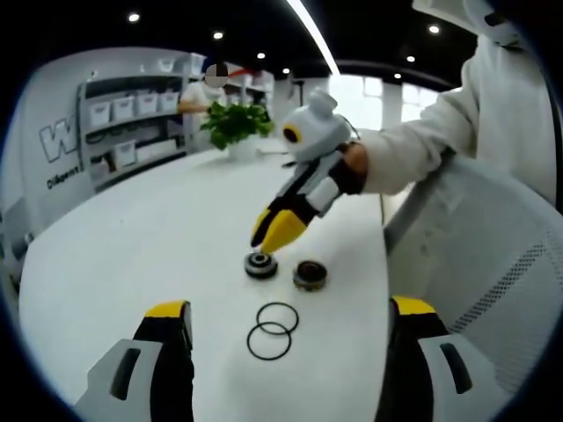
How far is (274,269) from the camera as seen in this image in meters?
0.23

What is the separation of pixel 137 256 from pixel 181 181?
0.43 m

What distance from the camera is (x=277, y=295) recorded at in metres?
0.20

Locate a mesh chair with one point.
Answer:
(493,265)

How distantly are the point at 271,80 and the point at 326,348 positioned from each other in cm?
527.7

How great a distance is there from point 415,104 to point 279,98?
151.31 inches

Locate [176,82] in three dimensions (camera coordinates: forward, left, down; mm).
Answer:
(1745, 1520, -1849)

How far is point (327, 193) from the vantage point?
0.609 ft

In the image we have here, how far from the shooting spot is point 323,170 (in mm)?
195

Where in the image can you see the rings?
(274, 330)

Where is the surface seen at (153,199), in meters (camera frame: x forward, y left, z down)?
(0.474, 0.413, -0.054)

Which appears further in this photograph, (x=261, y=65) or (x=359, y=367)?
(x=261, y=65)

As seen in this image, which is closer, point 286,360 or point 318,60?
point 286,360

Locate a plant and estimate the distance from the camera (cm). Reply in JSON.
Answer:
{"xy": [233, 123], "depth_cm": 74.5}

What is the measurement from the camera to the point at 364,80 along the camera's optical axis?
3.80m

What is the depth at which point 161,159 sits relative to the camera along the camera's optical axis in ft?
7.18

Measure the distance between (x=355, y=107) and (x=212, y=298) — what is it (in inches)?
212.08

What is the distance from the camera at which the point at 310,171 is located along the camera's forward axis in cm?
23.1

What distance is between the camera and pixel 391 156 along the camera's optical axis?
22.1cm

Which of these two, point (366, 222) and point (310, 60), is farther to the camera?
point (310, 60)
